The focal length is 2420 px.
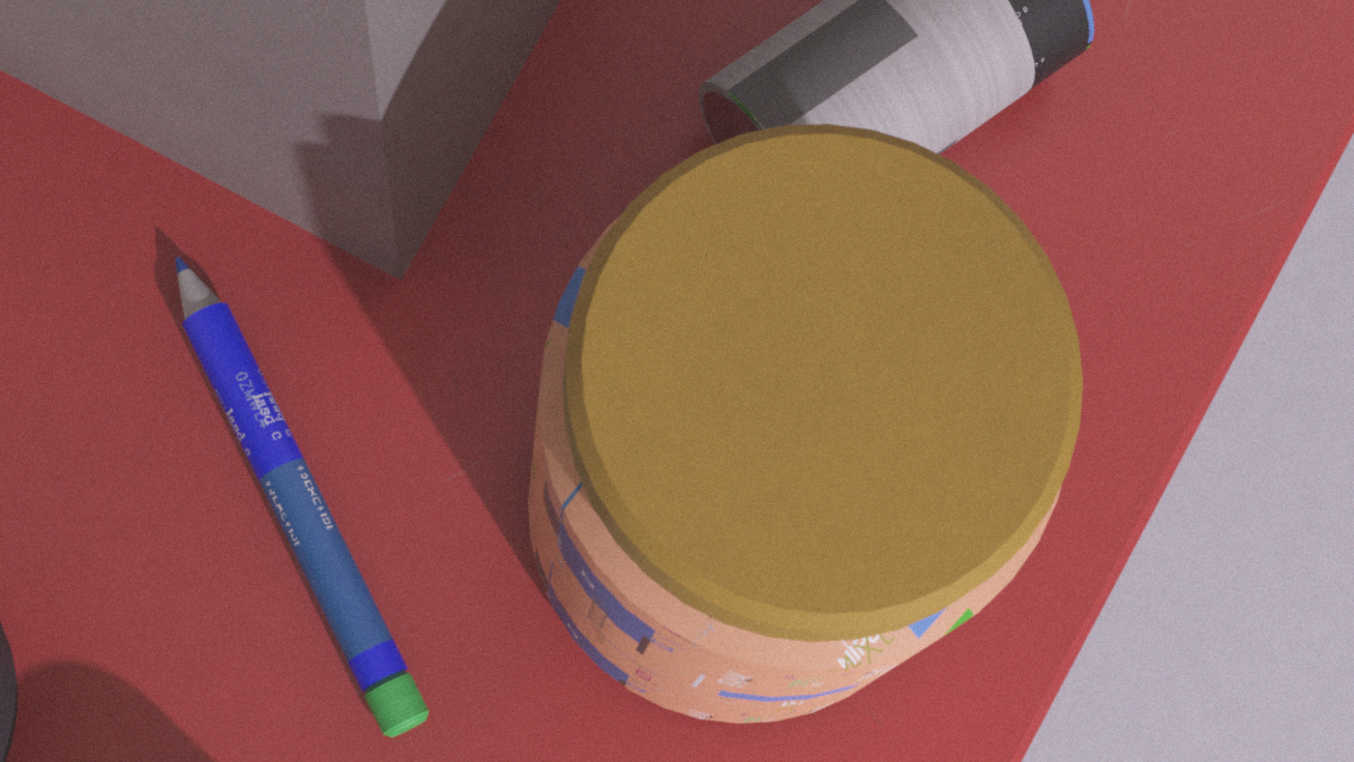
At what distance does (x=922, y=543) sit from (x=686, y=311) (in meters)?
0.042

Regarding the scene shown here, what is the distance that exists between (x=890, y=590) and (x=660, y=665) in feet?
0.207

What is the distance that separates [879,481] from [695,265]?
1.41 inches

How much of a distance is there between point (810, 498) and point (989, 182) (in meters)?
0.143

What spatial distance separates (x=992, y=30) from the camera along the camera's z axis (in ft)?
1.321

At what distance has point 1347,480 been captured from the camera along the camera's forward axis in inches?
42.78

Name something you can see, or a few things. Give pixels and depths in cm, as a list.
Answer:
- battery (897, 67): 39.9 cm

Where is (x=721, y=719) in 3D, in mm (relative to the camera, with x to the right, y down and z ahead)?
(7, 56, 397)

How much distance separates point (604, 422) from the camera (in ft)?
0.989

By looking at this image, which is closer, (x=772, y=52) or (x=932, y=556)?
(x=932, y=556)

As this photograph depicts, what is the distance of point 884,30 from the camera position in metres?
0.400

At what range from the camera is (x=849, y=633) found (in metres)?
0.304

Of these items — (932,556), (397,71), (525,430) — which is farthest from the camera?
(525,430)

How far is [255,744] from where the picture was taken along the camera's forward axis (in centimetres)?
39.9

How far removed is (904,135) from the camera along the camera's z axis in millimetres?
402

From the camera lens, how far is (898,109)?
399 millimetres

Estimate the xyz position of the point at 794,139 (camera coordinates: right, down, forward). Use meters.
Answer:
(0.015, -0.031, 0.312)

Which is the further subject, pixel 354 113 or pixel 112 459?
pixel 112 459
